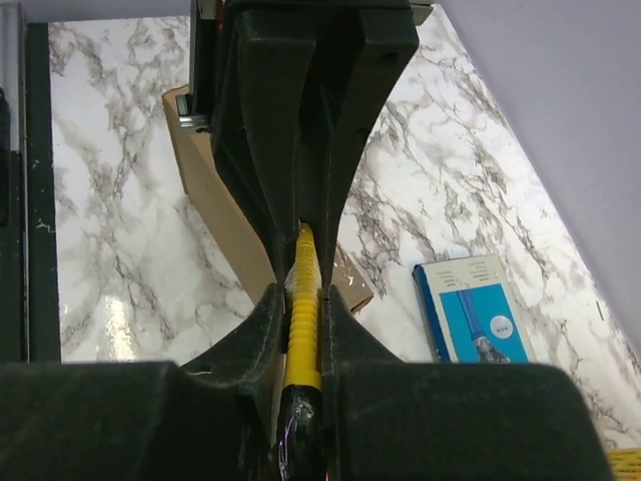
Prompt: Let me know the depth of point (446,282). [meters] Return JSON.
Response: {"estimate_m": 0.504}

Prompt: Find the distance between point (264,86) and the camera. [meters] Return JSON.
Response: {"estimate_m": 0.123}

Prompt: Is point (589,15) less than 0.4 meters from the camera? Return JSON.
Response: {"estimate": false}

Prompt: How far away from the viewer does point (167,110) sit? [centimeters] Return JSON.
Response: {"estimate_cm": 36.9}

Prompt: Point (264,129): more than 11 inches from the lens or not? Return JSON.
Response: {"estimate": false}

